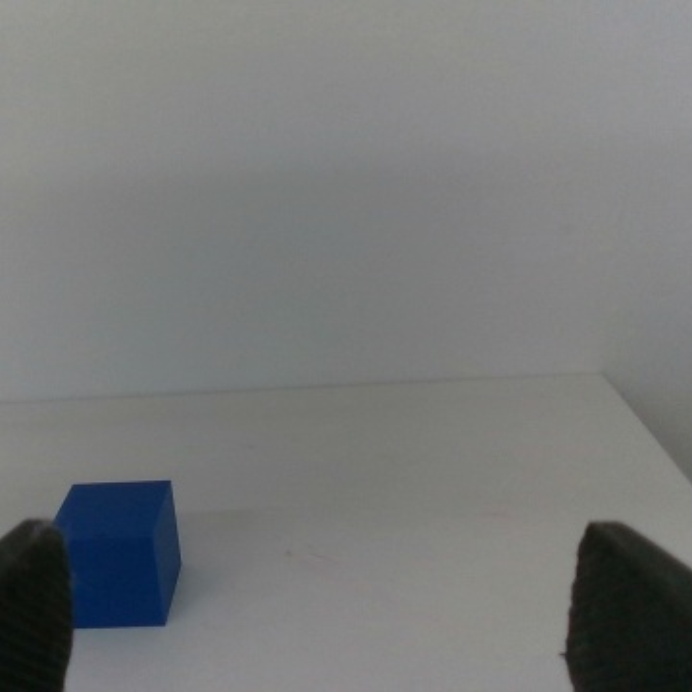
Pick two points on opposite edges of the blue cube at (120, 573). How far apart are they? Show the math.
True size: about 6.8 cm
Endpoints: (115, 483), (123, 627)
Apparent size = sqrt((123 - 115)^2 + (627 - 483)^2) = 144 px
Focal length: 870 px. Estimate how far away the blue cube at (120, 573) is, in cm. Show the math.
Depth = focal length * true size / apparent size = 870 * 6.8 / 144 = 41.1 cm
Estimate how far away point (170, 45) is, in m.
0.59
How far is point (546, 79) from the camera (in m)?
0.59
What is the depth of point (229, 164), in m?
0.62
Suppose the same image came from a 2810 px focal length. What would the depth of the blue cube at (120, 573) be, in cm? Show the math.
Depth = focal length * true size / apparent size = 2810 * 6.8 / 144 = 132.7 cm
